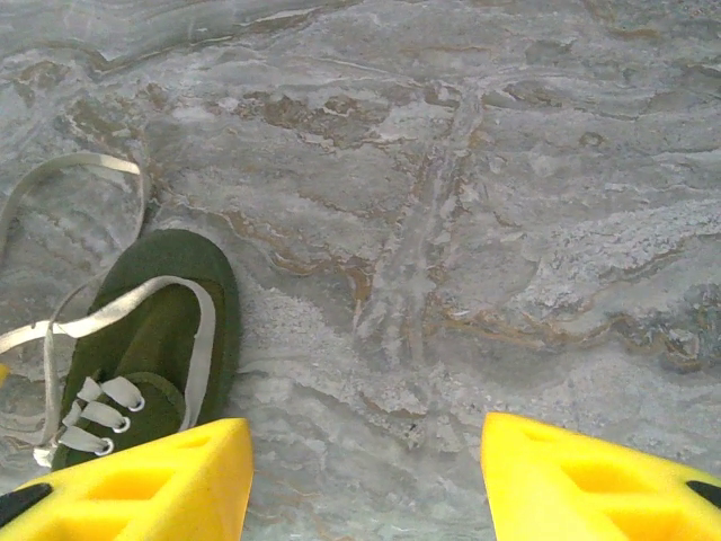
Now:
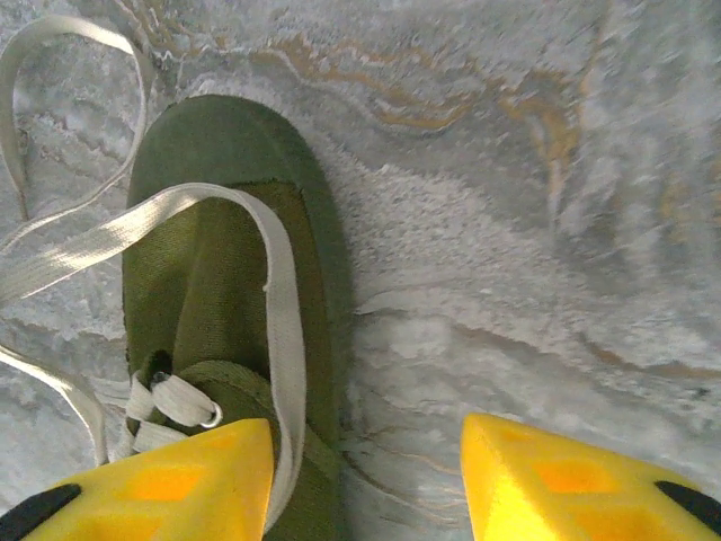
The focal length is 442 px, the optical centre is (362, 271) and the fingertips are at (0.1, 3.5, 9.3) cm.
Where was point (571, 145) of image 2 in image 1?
[367, 293]
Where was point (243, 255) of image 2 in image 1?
[183, 317]
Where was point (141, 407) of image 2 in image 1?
[91, 393]
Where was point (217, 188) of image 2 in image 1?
[179, 279]
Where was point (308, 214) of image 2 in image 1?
[225, 304]
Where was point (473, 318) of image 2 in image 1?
[306, 379]
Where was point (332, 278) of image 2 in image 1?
[229, 342]
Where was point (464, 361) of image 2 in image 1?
[297, 405]
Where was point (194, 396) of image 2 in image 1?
[131, 389]
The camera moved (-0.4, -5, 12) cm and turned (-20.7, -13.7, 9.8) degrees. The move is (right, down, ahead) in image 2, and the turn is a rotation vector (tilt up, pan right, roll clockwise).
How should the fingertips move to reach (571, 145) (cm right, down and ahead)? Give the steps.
Match in image 1: (367, 293)
Lens distortion: small
Corrected for the turn = (367, 293) rotated by (20.7, 13.7, -9.8) degrees = (468, 116)
Disparity in x = 468 − 571 = -103 px
Pixels from centre = 468 − 362 = 106 px
Depth = (focal length × move right − pixels from centre × move ahead) / disparity = (442 × (-0.4) − 106 × 12) / (-103) = (-176.8 − 1272) / (-103) = -1448.8 / (-103) = 14.1 cm
Right of the camera = (x − centre x) × depth / focal length = (571 − 362) × 14.1 / 442 = 6.7 cm
Down from the camera = (y − centre y) × depth / focal length = (145 − 271) × 14.1 / 442 = -4.0 cm
From the fingertips = (right, down, depth) − fingertips = (6.7, -4.0, 14.1) − (0.1, 3.5, 9.3) = (6.6, -7.5, 4.8) cm
Is that point where the fingertips would close? no
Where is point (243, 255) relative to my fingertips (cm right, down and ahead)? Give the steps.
Match in image 1: (183, 317)
Lens distortion: small
Corrected for the turn = (183, 317) rotated by (20.7, 13.7, -9.8) degrees = (292, 177)
Disparity in y = 177 − 255 = -78 px
Pixels from centre = 177 − 271 = -94 px
Depth = (focal length × move down − pixels from centre × move ahead) / disparity = (442 × (-5) − (-94) × 12) / (-78) = (-2210 − (-1128)) / (-78) = -1082 / (-78) = 13.9 cm
Right of the camera = (x − centre x) × depth / focal length = (243 − 362) × 13.9 / 442 = -3.7 cm
Down from the camera = (y − centre y) × depth / focal length = (255 − 271) × 13.9 / 442 = -0.5 cm
From the fingertips = (right, down, depth) − fingertips = (-3.7, -0.5, 13.9) − (0.1, 3.5, 9.3) = (-3.8, -4.0, 4.6) cm
Is that point where the fingertips would close? no
